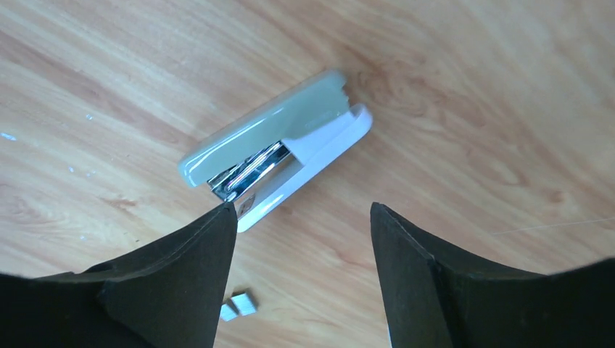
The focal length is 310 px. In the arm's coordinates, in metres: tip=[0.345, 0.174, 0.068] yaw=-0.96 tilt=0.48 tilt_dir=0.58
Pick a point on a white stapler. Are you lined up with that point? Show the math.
White stapler: pixel (261, 157)
Where the gripper would land: (293, 187)
Offset right in the image ≈ -0.017 m
Offset up in the image ≈ 0.016 m
Image right, in the arm's axes = (cos(yaw), sin(yaw)) = (cos(-0.96), sin(-0.96)) = (0.574, -0.819)
Image up, in the arm's axes = (-sin(yaw), cos(yaw)) = (0.819, 0.574)
Move = offset right * image right + offset up * image up = -0.017 * (0.574, -0.819) + 0.016 * (0.819, 0.574) = (0.003, 0.023) m
New position = tip + move = (0.345, 0.174) + (0.003, 0.023) = (0.348, 0.197) m
Length of the move = sqrt(0.003^2 + 0.023^2) = 0.023 m
Lined up (within 0.02 m)? 0.023 >= 0.02, so no
